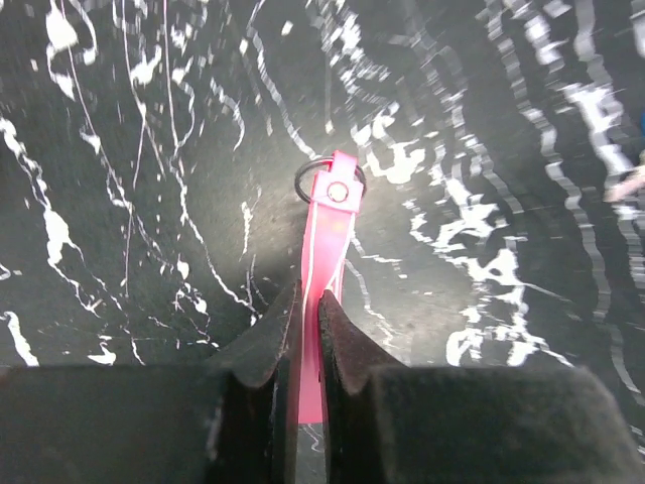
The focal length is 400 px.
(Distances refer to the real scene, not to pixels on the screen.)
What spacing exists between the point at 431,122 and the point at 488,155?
0.04m

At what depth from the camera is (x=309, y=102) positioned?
22.3cm

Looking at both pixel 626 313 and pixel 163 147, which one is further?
pixel 626 313

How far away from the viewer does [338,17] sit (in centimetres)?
22.5

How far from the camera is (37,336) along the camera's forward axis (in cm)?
20.6

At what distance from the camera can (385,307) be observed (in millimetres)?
224

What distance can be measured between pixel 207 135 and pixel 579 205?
22.4 cm

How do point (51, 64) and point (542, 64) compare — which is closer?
point (51, 64)

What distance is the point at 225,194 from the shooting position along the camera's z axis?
217mm

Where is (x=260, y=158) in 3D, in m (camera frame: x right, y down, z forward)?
(-0.030, -0.047, 0.219)

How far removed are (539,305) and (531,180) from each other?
0.243 feet

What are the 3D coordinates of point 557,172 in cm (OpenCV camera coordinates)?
(14.6, -4.3, 23.6)

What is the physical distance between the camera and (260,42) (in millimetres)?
221

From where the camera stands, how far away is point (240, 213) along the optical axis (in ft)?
0.71

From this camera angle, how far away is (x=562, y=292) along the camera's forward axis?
235 millimetres

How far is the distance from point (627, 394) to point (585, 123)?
0.548 ft

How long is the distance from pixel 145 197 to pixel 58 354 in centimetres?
9.4

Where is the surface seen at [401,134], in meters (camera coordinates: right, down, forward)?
(0.050, -0.063, 0.227)

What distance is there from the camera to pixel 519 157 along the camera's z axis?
0.23 metres

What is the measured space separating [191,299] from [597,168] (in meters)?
0.25
